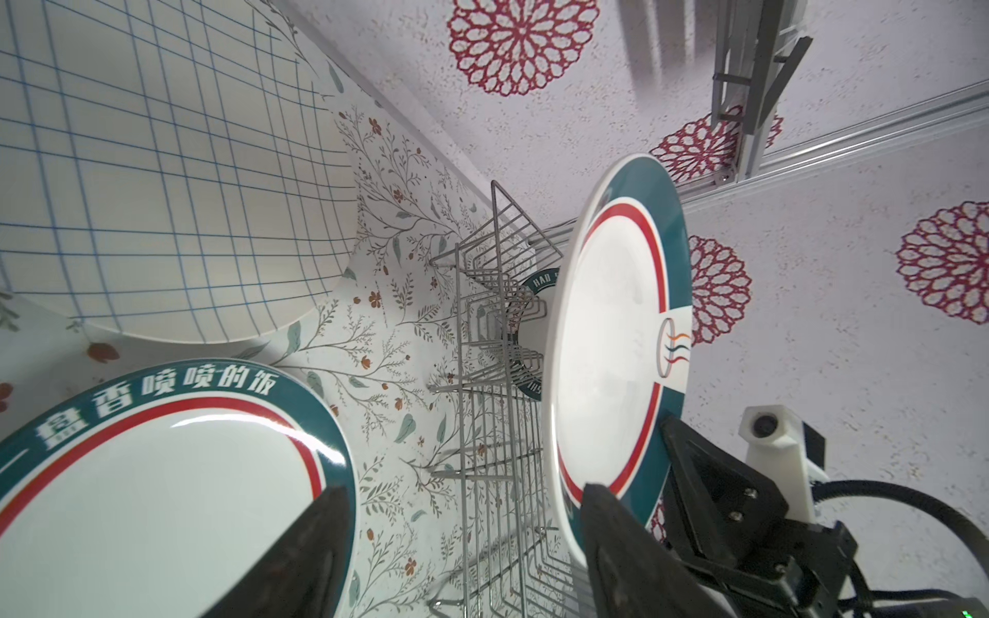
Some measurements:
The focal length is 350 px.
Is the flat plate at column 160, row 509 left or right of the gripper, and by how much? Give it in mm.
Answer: left: 162 millimetres
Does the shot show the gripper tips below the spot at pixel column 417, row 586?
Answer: no
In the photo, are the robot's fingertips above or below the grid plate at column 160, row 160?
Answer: below
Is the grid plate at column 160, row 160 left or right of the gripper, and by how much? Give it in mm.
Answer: left: 185 millimetres
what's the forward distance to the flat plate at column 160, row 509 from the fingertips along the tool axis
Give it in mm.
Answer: 54 millimetres
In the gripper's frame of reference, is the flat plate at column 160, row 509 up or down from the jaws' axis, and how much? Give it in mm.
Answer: down: 82 millimetres
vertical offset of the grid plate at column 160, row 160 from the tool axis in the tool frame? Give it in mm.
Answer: up: 68 millimetres
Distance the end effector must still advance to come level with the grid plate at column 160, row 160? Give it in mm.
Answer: 160 millimetres
